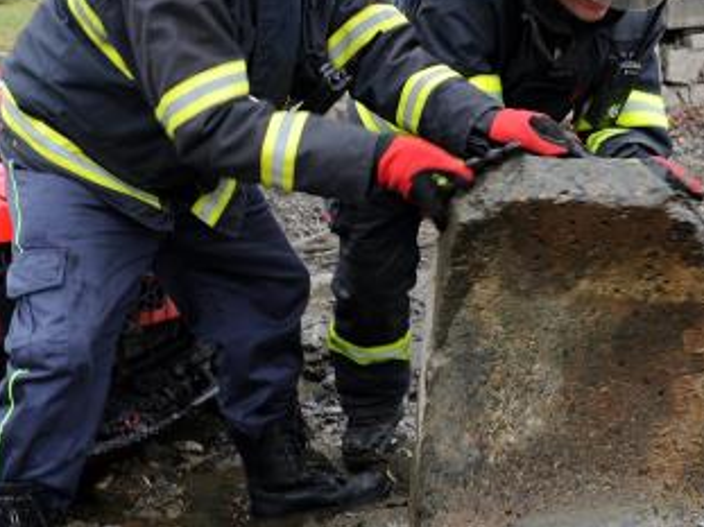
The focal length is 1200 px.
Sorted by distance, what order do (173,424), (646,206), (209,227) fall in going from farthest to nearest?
(173,424)
(209,227)
(646,206)

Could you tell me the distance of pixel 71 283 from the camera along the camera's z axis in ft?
8.35

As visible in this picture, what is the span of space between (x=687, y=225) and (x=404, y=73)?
80 centimetres

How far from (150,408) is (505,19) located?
1402mm

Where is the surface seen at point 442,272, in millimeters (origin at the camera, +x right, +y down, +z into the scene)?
(185, 19, 2482)

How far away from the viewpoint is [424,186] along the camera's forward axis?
2.42 m

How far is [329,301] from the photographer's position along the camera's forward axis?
16.6 ft

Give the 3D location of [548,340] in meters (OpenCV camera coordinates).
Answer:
(0.41, 0.16, 2.55)

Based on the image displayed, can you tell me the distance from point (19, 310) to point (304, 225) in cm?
421

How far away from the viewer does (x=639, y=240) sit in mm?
2483

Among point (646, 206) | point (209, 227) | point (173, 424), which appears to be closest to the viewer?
point (646, 206)

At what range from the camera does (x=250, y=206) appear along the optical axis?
10.00 feet

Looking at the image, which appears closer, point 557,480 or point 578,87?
point 557,480

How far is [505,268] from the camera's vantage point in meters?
2.49

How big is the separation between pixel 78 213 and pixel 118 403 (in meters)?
0.65

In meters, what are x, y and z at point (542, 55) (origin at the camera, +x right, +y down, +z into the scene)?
(0.51, -0.56, 3.28)

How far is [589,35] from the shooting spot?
326cm

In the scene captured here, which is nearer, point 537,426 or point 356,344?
point 537,426

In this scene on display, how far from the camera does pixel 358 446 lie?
3.49 metres

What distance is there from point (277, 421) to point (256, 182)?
0.84 m

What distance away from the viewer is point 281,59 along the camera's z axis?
2.78 m

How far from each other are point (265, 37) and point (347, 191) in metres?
0.51

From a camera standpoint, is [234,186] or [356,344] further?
[356,344]
